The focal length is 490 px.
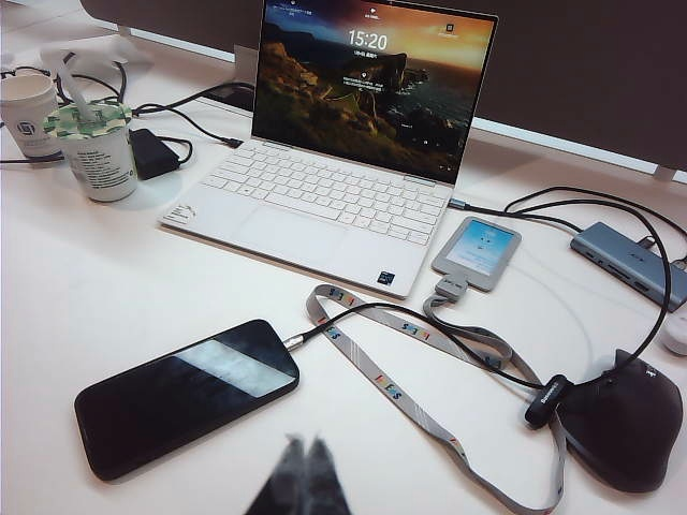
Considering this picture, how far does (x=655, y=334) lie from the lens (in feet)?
1.450

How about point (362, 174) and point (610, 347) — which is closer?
point (610, 347)

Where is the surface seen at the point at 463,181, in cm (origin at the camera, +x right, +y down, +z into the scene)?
(15.0, -9.8, 64.4)

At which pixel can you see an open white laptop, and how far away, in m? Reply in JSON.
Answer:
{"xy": [322, 171], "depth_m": 0.639}

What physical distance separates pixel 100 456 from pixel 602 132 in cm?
68.0

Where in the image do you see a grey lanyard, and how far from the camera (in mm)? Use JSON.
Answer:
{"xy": [418, 413], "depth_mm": 393}

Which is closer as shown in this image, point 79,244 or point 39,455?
point 39,455

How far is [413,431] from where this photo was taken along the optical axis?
15.06 inches

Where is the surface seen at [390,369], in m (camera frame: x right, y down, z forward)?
(0.035, 0.099, 0.424)

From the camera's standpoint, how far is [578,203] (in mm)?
619

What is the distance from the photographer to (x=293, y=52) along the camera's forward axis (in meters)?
0.643

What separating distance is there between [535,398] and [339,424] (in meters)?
0.156

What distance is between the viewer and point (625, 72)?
0.604 metres

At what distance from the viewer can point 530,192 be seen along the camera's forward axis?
0.631 meters

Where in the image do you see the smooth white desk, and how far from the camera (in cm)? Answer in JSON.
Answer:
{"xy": [96, 280], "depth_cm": 49.0}

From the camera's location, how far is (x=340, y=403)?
0.398 m

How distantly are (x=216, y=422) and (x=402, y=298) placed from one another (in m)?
0.208

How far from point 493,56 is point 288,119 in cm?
29.4

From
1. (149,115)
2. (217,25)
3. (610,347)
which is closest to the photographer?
(610,347)

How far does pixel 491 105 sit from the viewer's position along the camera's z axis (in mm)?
715
